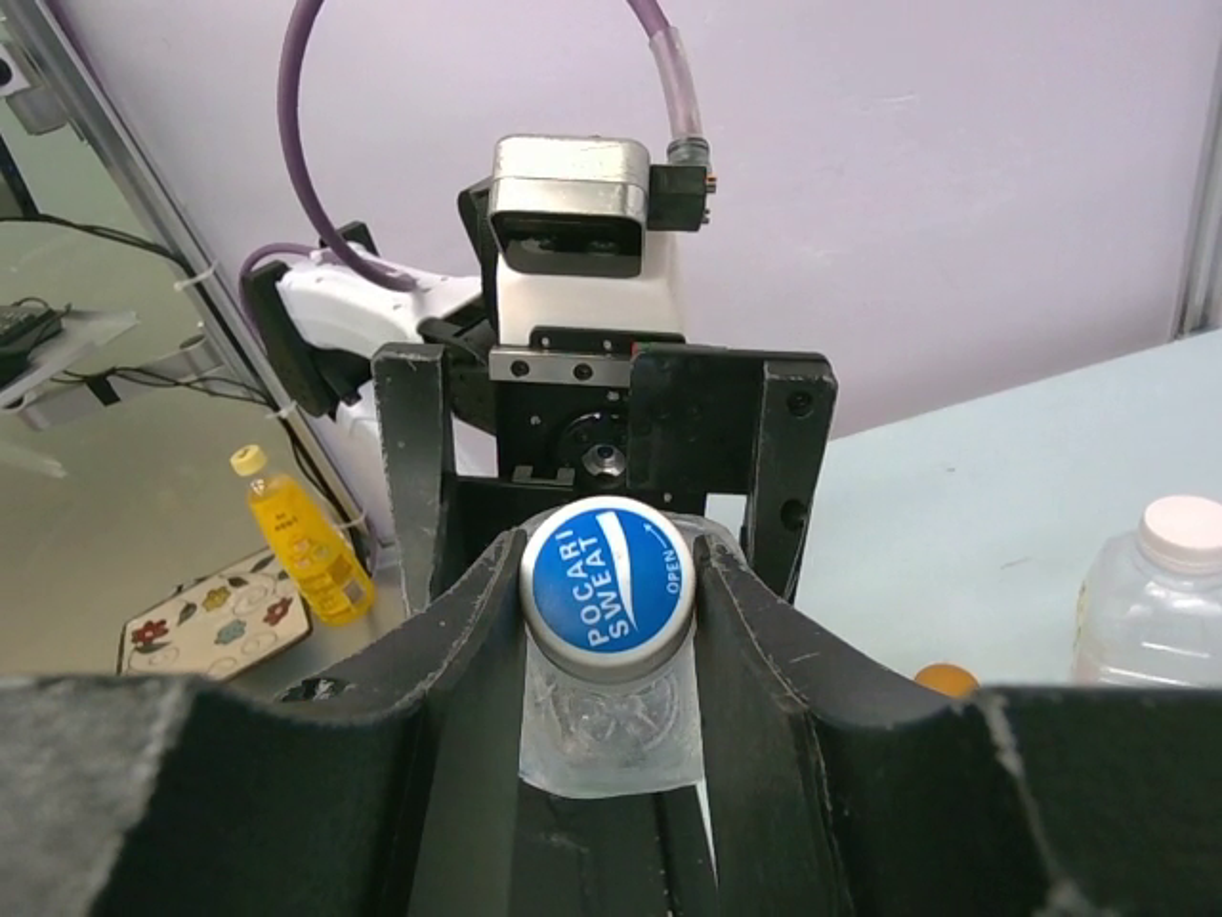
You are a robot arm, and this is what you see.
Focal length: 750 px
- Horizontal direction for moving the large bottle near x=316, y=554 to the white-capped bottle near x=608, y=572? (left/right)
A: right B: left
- A
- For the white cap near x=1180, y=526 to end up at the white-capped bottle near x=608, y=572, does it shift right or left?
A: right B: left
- B
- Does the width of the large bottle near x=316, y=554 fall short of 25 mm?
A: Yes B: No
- B
